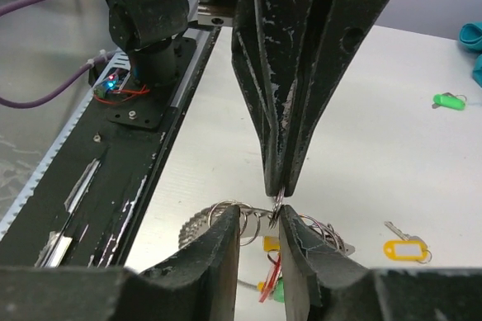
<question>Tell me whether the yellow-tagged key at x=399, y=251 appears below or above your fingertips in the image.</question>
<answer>below</answer>
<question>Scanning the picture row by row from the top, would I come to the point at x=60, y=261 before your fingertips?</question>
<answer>no</answer>
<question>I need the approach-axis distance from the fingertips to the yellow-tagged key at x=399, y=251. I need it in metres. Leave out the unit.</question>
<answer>0.077</answer>
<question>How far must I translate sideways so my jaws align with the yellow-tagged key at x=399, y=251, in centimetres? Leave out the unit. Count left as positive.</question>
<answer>-15.3</answer>
